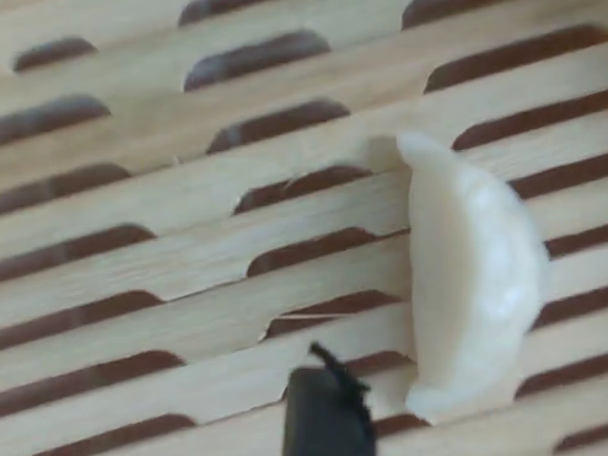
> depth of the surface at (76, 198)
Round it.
23 centimeters from the camera.
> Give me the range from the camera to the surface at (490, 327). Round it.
Roughly 22 centimeters.
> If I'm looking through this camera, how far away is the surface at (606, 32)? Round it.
Roughly 24 centimeters from the viewpoint.
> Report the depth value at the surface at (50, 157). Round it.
I'd estimate 23 centimeters.
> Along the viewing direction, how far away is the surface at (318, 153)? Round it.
Maybe 24 centimeters.
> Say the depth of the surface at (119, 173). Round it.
Estimated at 24 centimeters.
